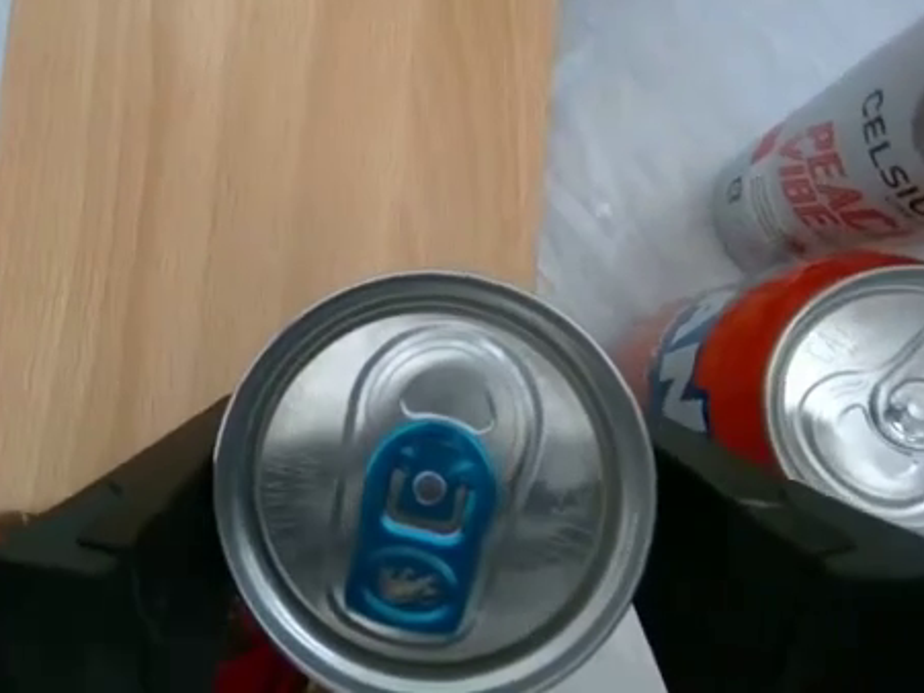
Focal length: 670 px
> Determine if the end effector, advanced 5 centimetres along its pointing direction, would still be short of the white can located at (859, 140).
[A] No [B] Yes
[B]
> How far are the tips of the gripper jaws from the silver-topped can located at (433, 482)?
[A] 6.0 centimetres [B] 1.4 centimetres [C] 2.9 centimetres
[C]
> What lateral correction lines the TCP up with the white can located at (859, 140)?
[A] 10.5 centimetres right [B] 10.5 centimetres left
[A]
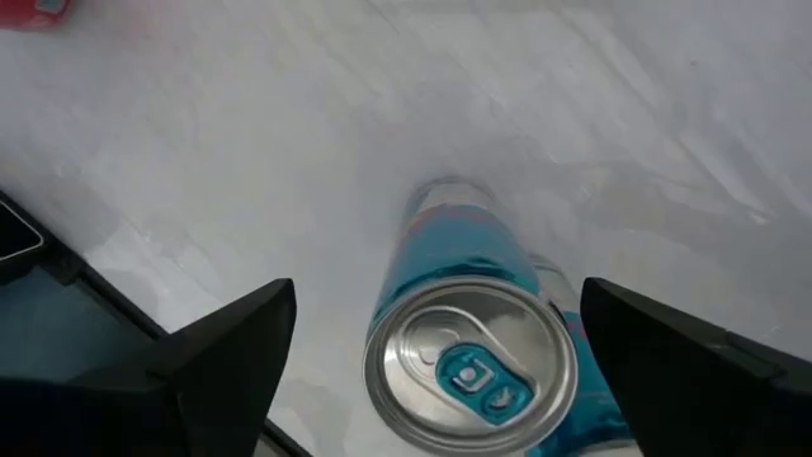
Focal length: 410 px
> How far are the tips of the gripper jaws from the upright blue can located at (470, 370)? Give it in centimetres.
1.9 centimetres
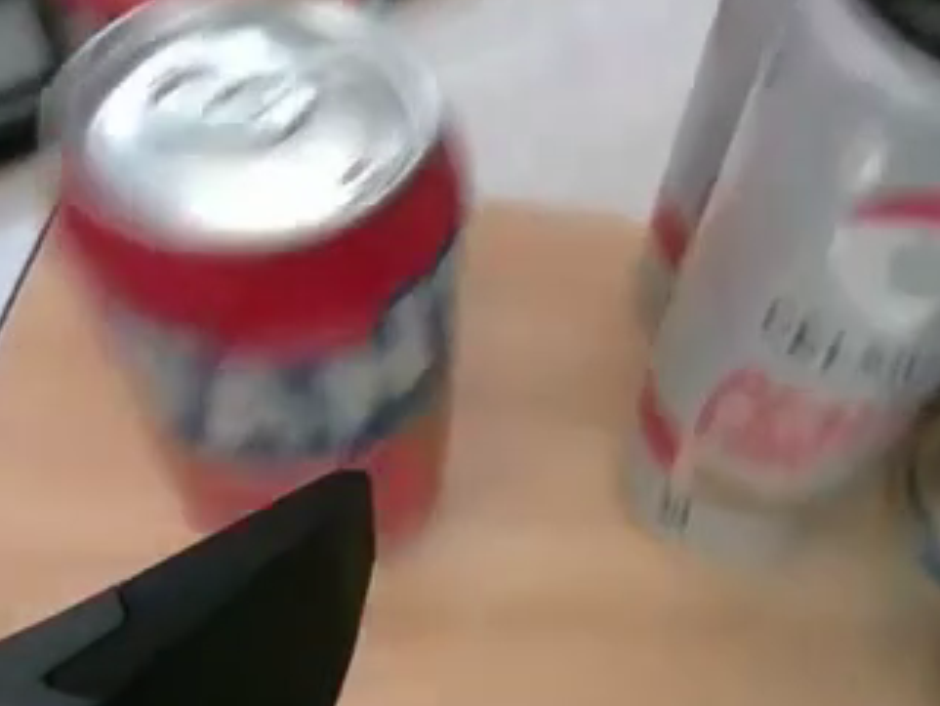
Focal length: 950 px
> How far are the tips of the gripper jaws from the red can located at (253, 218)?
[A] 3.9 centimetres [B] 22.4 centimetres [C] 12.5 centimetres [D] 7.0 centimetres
[D]
